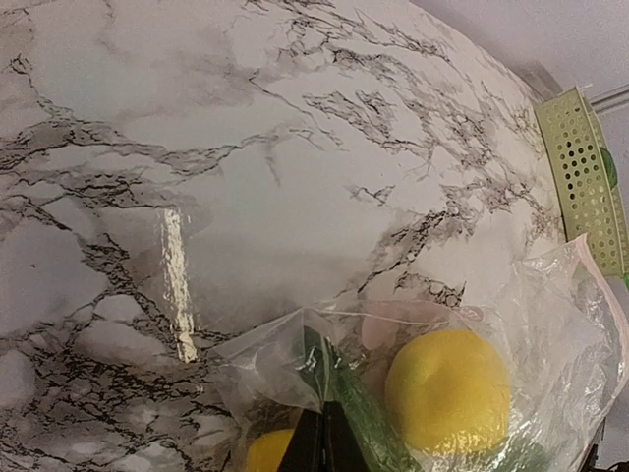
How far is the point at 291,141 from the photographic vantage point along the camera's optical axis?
16.0 cm

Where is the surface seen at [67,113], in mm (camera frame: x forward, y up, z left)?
(102, 53, 105)

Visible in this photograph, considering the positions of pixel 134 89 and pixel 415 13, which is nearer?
pixel 134 89

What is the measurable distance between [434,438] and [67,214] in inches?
6.81

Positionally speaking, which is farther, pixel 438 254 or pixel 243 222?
pixel 438 254

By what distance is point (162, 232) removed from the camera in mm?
120

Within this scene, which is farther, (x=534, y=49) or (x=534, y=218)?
(x=534, y=49)

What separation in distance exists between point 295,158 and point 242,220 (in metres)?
0.043

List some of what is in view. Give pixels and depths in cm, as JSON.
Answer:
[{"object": "lemon", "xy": [447, 387], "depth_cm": 12.6}]

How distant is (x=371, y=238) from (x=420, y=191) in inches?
2.28

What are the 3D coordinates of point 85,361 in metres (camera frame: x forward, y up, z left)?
(0.095, -0.043, 0.086)

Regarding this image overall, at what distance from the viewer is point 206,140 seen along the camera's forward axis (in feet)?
0.447

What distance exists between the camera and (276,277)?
0.472 ft

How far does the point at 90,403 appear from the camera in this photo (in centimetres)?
9.3

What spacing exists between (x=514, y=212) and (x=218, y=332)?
0.955 ft

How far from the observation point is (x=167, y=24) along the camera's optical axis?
0.131 metres

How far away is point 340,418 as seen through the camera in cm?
8.0

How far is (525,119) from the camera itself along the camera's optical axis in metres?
0.374
